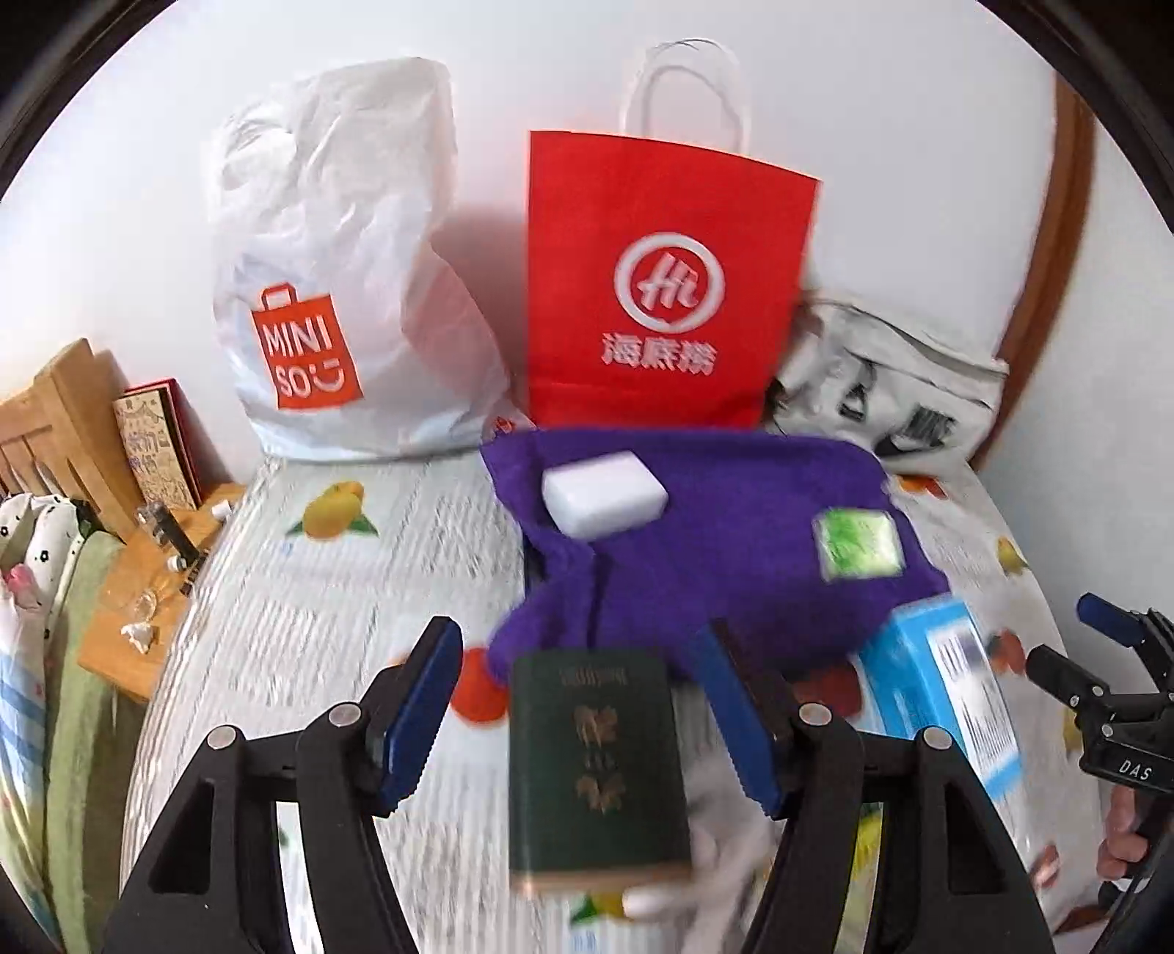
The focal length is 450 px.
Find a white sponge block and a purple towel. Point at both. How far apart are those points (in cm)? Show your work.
White sponge block: at (596, 498), depth ≈ 32.0 cm
Purple towel: at (731, 548), depth ≈ 34.1 cm
Difference across the image ≈ 11.4 cm
Depth difference = 34.1 - 32.0 = 2.1 cm
Straight-line distance = √(difference across the image² + depth difference²) = √(11.4² + 2.1²) = 11.6 cm
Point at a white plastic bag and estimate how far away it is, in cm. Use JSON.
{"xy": [870, 379], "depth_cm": 37.1}
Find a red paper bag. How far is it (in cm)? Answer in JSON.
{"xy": [666, 253], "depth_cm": 30.2}
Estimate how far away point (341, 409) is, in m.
0.303
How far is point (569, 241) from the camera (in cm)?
30.0
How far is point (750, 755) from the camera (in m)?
0.073
